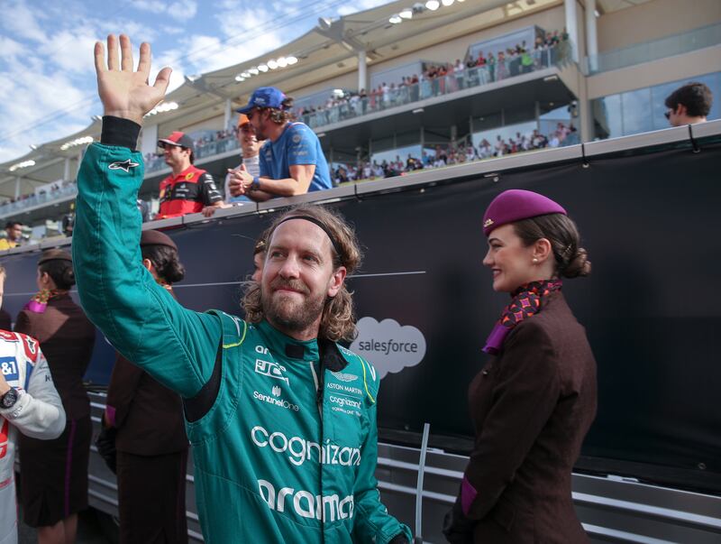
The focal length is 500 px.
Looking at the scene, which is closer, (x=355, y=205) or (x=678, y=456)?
(x=678, y=456)

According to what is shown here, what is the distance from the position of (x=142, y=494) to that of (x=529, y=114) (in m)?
21.3

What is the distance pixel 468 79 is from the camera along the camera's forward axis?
20.3 metres

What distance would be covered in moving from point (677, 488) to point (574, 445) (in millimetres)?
685

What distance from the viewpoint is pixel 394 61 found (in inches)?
1030

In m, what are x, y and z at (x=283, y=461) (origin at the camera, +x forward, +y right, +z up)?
(1.42, -0.22, -0.54)

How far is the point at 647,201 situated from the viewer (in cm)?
219

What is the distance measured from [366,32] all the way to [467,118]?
24.0ft

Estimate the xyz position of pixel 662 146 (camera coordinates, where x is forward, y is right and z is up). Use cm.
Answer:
(219, 133, 55)

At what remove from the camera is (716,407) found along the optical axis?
198cm

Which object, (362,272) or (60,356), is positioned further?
(60,356)

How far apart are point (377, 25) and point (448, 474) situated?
25.8 m

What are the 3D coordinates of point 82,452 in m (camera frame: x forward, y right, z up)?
(3.43, -1.92, -1.25)

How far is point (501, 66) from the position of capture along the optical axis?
64.4 feet

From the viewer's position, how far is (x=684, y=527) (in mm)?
1873

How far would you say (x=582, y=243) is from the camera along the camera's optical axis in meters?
2.32

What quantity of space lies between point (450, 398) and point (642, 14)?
80.1 feet

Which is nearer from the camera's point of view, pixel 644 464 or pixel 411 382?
pixel 644 464

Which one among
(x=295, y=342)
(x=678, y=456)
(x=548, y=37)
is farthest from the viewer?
(x=548, y=37)

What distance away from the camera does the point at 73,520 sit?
333cm

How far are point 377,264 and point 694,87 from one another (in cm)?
236

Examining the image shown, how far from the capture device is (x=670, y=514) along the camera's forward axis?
189cm

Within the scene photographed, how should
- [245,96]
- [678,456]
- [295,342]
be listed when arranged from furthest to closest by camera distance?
[245,96] > [678,456] > [295,342]
